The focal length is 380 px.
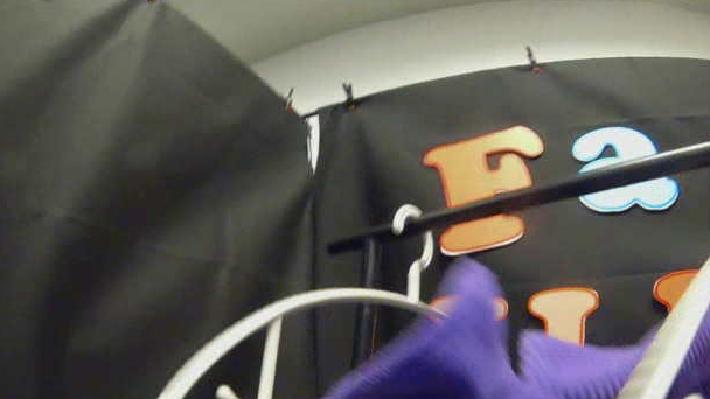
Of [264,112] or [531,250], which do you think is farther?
[264,112]

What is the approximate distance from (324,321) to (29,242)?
615mm

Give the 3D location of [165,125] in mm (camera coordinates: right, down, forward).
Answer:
(-335, -166, 606)

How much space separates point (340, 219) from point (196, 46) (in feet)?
1.984

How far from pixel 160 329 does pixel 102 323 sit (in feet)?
0.321

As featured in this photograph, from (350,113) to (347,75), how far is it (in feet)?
3.440

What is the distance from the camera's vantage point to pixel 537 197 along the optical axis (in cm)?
24.8

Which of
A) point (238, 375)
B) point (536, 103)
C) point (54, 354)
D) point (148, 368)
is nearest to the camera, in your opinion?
point (54, 354)

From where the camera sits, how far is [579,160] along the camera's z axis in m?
0.688

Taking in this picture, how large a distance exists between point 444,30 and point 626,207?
1720mm

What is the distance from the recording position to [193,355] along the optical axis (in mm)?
487

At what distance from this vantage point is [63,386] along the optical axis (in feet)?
0.947

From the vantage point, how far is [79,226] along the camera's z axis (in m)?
0.401

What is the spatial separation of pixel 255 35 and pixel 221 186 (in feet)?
6.054

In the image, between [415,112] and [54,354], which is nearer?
[54,354]

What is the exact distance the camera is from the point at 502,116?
832 millimetres

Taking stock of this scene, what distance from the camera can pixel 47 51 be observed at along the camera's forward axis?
15.54 inches

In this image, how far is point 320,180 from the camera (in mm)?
1040

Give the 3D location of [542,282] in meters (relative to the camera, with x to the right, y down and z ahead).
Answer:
(0.349, 0.158, 0.610)

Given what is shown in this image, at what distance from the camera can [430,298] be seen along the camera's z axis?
0.694 metres

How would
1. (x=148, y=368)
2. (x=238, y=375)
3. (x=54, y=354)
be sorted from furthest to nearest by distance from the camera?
(x=238, y=375), (x=148, y=368), (x=54, y=354)

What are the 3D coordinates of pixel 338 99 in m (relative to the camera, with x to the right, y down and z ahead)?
(-0.049, -0.377, 1.196)

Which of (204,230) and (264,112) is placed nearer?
(204,230)
